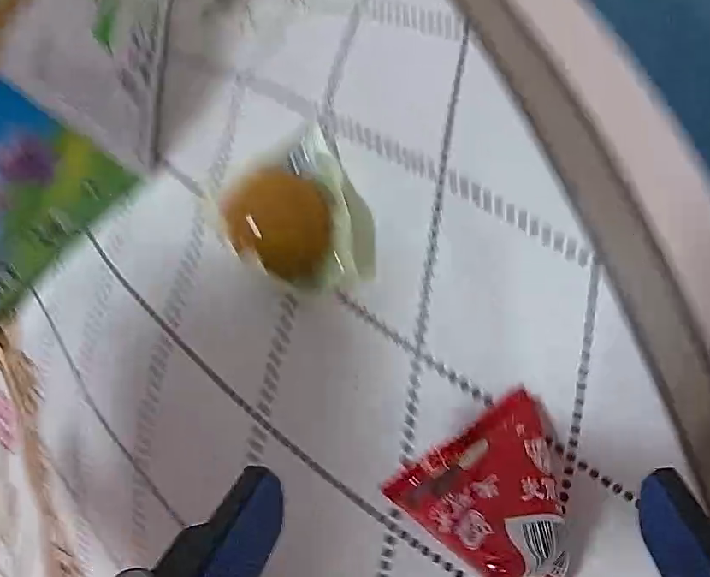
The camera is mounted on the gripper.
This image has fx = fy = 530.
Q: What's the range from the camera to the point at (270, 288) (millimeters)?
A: 208
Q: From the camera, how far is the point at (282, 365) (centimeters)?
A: 19.6
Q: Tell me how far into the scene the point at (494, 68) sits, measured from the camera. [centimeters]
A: 19.2
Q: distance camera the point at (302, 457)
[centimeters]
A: 18.2
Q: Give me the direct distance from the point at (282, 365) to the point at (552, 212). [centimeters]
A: 11.0
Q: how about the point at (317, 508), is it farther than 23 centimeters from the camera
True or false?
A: false
